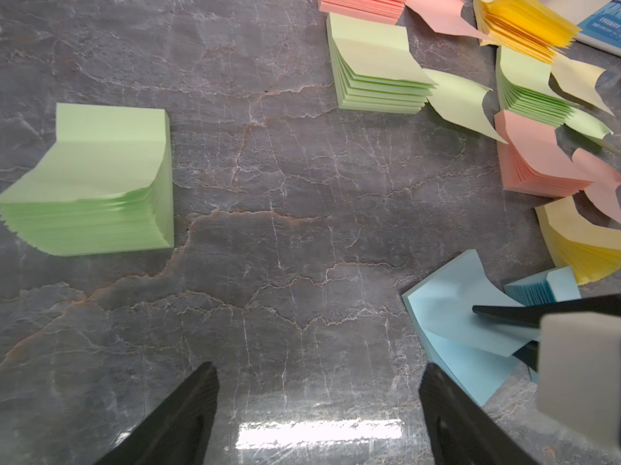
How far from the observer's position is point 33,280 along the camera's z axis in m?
0.129

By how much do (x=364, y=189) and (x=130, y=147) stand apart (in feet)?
0.485

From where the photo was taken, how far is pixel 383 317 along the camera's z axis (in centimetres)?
18.1

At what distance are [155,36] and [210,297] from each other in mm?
162

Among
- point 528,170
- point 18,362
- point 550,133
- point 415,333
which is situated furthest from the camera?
point 550,133

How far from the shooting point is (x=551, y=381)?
80 mm

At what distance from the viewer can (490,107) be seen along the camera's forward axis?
261 mm

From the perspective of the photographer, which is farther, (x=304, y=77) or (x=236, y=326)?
(x=304, y=77)

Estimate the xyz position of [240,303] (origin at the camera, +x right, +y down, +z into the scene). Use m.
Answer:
(-0.041, 0.040, 0.155)

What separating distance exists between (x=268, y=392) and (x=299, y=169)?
13.3cm

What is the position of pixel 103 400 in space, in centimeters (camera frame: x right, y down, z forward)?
(-10.1, 7.7, 12.8)

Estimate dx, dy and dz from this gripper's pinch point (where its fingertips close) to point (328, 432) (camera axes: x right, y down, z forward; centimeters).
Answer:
(0.9, 6.2, 6.0)

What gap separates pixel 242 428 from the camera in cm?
14.3

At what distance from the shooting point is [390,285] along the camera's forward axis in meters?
0.187

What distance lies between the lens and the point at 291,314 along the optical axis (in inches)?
6.39

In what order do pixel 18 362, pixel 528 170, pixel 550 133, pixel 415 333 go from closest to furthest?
pixel 18 362 → pixel 415 333 → pixel 528 170 → pixel 550 133

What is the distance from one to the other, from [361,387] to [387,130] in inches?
7.20

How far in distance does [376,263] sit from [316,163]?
8.1 cm

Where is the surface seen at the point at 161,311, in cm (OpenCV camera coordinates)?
(-8.0, 4.0, 14.2)

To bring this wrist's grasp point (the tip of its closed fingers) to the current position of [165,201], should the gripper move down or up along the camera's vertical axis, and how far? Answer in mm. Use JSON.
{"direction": "up", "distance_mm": 65}

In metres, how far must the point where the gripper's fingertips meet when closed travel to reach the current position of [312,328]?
0.069

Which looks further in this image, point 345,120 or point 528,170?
point 528,170

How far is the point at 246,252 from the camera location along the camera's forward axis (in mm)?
161

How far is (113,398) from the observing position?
12.9 cm

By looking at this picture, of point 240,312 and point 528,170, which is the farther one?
point 528,170

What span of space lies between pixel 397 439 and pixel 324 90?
0.237m

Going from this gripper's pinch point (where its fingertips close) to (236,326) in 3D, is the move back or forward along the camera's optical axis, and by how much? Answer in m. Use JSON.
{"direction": "forward", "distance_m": 0.056}
